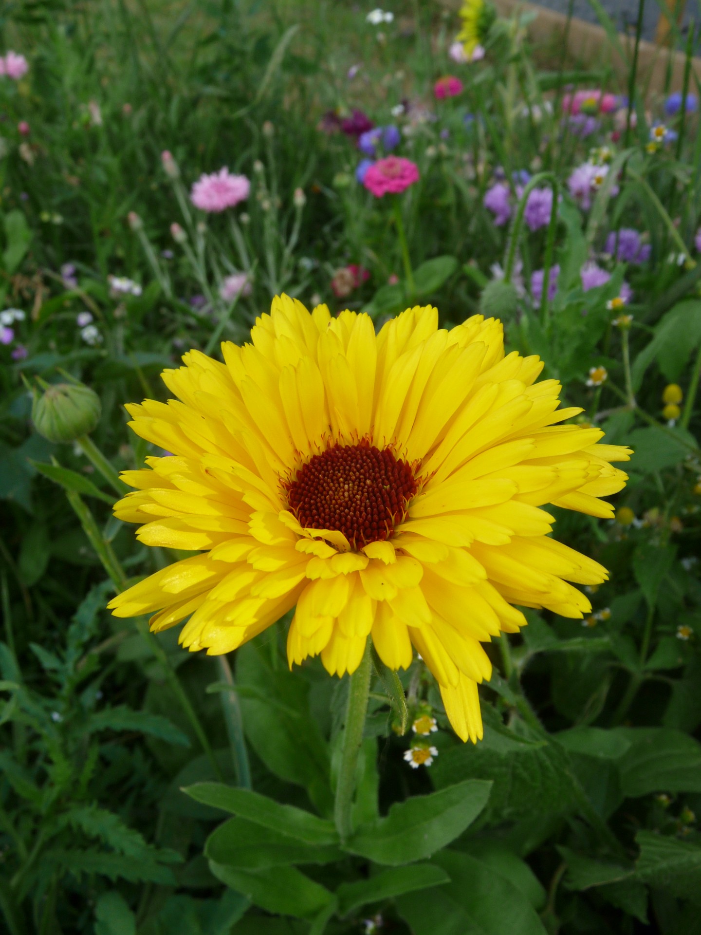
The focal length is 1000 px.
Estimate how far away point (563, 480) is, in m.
0.131
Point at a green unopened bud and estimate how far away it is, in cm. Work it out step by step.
Location: (65, 411)
Endpoints: (32, 418), (100, 405)
Apparent size = sqrt((100 - 32)^2 + (418 - 405)^2) = 69 px
Physical size ≈ 1.1 cm
Depth = focal length * physical size / apparent size = 1000 * 1.1 / 69 = 15.9 cm
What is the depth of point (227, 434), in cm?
14.6
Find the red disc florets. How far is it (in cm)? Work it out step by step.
Location: (352, 492)
Endpoints: (287, 495), (416, 489)
Apparent size = sqrt((416 - 287)^2 + (495 - 489)^2) = 129 px
Physical size ≈ 2.0 cm
Depth = focal length * physical size / apparent size = 1000 * 2.0 / 129 = 15.5 cm
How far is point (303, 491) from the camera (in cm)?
16.1
